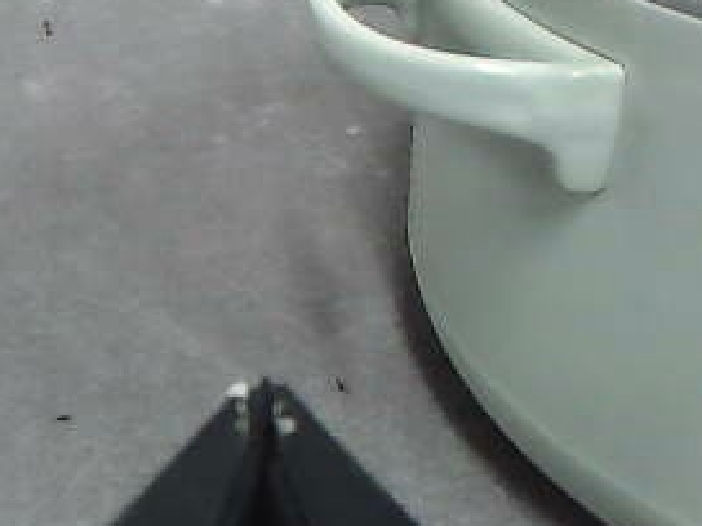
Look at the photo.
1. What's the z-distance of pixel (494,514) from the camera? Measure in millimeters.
276 mm
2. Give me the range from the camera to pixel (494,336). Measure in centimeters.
25.3 cm
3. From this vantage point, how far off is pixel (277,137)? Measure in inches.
16.1 in
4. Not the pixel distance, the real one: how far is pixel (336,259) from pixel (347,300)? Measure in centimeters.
1.9 cm
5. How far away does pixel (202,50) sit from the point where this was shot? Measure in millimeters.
465 mm
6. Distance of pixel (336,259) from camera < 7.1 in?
No
